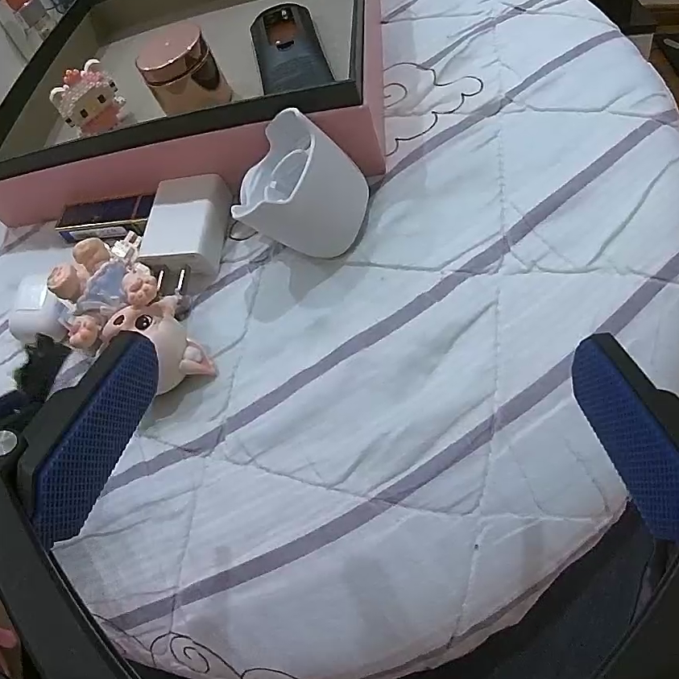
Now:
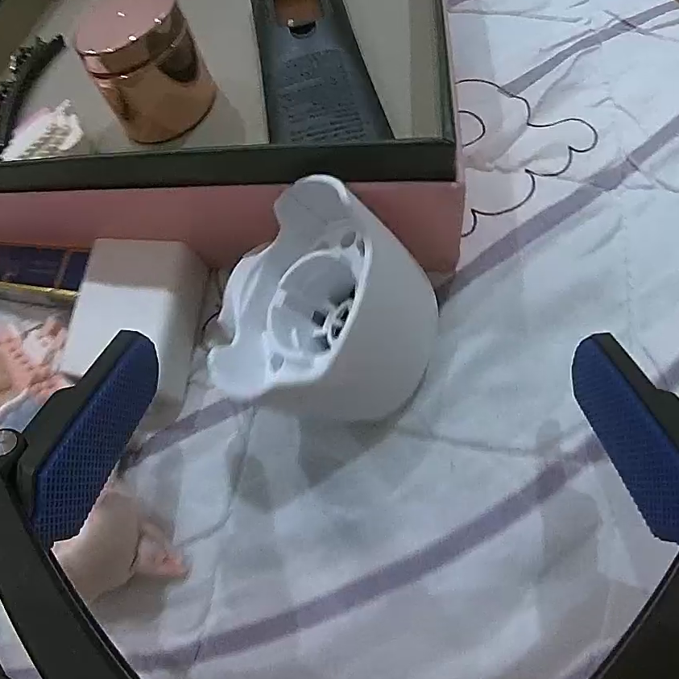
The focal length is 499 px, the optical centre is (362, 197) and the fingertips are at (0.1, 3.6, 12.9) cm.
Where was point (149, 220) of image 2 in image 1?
[192, 161]
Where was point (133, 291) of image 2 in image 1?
[186, 204]
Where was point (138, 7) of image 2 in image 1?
[176, 39]
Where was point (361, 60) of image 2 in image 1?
[323, 58]
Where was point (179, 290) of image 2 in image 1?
[214, 200]
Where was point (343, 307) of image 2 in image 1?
[300, 173]
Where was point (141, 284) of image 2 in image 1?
[190, 199]
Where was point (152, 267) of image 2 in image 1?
[197, 189]
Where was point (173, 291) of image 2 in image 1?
[211, 200]
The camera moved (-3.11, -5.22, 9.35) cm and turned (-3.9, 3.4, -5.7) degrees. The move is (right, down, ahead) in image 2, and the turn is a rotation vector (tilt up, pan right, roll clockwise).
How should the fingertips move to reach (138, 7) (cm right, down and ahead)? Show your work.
Match in image 1: (176, 39)
Lens distortion: large, but it has little effect on this depth
Corrected for the turn = (176, 39) rotated by (3.9, -3.4, 5.7) degrees = (156, -24)
Disparity in y = -24 − 7 = -31 px
Pixels from centre = -24 − 197 = -221 px
Depth = (focal length × move down − pixels from centre × move ahead) ÷ disparity = (499 × (-5.22) − (-221) × 9.35) ÷ (-31) = (-2604.78 − (-2066.35)) ÷ (-31) = -538.43 ÷ (-31) = 17.4 cm
Right of the camera ≈ -9.0 cm
Down from the camera ≈ -7.5 cm
From the fingertips = (right, down, depth) − fingertips = (-9.0, -7.5, 17.4) − (0.1, 3.6, 12.9) = (-9.1, -11.1, 4.5) cm
Between the fingers? no
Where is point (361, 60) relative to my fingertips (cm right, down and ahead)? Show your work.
Match in image 1: (323, 58)
Lens distortion: small
Corrected for the turn = (323, 58) rotated by (3.9, -3.4, 5.7) degrees = (308, 15)
Disparity in x = 308 − 361 = -53 px
Pixels from centre = 308 − 362 = -54 px
Depth = (focal length × move right − pixels from centre × move ahead) ÷ disparity = (499 × (-3.11) − (-54) × 9.35) ÷ (-53) = (-1551.89 − (-504.9)) ÷ (-53) = -1046.99 ÷ (-53) = 19.8 cm
Right of the camera = (x − centre x) × depth ÷ focal length = (361 − 362) × 19.8 ÷ 499 = 0.0 cm
Down from the camera = (y − centre y) × depth ÷ focal length = (60 − 197) × 19.8 ÷ 499 = -5.4 cm
From the fingertips = (right, down, depth) − fingertips = (0.0, -5.4, 19.8) − (0.1, 3.6, 12.9) = (-0.1, -9.0, 6.9) cm
Between the fingers? no
